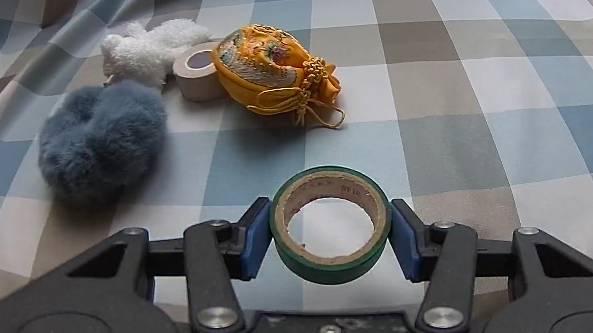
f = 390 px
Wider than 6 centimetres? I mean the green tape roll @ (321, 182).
No
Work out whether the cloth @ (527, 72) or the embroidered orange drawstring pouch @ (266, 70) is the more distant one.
cloth
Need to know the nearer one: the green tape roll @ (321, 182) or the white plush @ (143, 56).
green tape roll
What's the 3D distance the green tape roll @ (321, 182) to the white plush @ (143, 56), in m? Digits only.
0.201
